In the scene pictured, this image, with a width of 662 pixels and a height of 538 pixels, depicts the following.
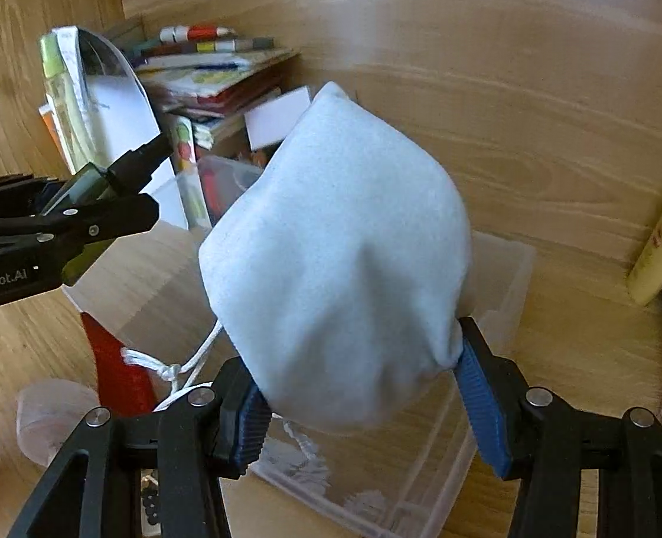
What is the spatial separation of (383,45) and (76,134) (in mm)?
323

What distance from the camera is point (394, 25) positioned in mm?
234

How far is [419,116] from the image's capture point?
27.6cm

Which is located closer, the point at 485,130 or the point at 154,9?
the point at 485,130

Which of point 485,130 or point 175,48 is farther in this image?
point 175,48

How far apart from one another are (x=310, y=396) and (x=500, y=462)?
2.05 inches

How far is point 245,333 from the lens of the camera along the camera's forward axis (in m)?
0.086

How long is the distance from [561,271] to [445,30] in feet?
0.707

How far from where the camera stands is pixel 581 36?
6.57 inches

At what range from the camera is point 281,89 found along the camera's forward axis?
312 millimetres

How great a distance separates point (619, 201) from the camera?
22.5cm

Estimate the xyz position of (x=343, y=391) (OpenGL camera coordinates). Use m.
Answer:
(0.003, -0.034, -0.098)

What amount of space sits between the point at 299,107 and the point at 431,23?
4.71 inches

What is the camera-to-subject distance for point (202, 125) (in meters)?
0.267

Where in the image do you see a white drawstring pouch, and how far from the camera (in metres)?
(338, 270), 0.087 metres

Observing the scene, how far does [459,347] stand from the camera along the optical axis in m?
0.100

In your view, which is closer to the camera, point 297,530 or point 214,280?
point 214,280

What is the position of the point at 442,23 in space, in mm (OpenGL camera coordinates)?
(79, 179, -215)
